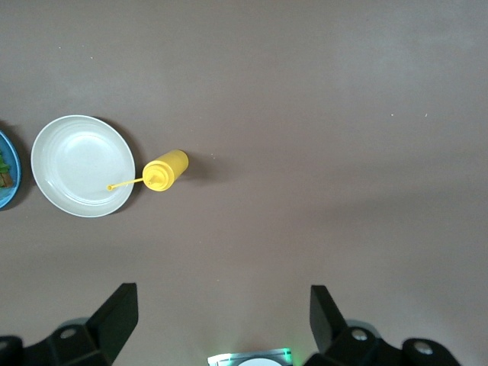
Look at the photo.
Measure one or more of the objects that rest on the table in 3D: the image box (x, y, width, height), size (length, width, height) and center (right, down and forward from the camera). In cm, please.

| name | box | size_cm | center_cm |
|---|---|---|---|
| yellow squeeze bottle | [107, 149, 81, 42] | [9.9, 4.6, 15.9] | [-14.7, -1.6, 50.7] |
| white plate | [31, 115, 104, 102] | [19.4, 19.1, 2.2] | [-31.0, -3.0, 57.6] |

